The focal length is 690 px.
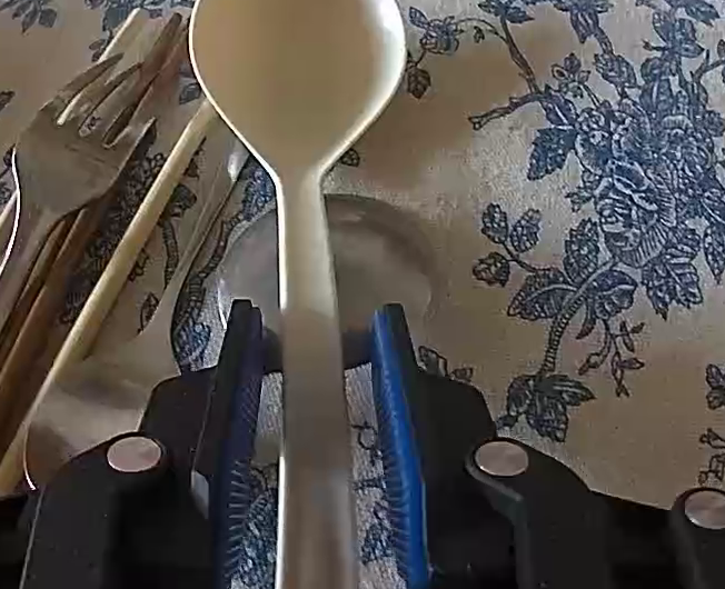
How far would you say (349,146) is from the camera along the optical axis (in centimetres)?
15.8

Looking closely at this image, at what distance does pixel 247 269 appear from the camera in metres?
0.155

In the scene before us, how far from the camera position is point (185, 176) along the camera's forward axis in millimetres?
166

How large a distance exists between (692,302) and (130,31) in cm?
17.4

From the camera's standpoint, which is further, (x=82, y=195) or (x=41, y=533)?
(x=82, y=195)

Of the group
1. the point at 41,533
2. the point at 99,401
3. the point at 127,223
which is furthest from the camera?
the point at 127,223

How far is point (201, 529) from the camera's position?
0.076 meters

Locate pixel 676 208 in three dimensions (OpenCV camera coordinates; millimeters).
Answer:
(79, -19, 158)

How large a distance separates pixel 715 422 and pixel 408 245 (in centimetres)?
8.2

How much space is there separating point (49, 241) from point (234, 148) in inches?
2.06

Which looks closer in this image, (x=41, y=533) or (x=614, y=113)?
(x=41, y=533)

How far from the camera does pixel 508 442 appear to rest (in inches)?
3.48

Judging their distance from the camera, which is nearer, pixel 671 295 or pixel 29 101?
pixel 671 295

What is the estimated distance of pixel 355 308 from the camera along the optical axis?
0.485ft

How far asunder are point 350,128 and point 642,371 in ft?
0.287

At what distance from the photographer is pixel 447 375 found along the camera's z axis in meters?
0.143

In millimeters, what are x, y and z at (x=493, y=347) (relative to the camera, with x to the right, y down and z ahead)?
(28, 12, 146)

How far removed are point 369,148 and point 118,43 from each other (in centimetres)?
8.6

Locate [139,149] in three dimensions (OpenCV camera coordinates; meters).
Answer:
(-0.058, -0.037, 0.170)

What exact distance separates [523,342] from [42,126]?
12.8 cm

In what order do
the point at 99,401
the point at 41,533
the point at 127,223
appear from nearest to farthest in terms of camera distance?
the point at 41,533 → the point at 99,401 → the point at 127,223

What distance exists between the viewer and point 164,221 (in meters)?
0.161

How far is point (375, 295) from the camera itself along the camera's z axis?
15.1 centimetres
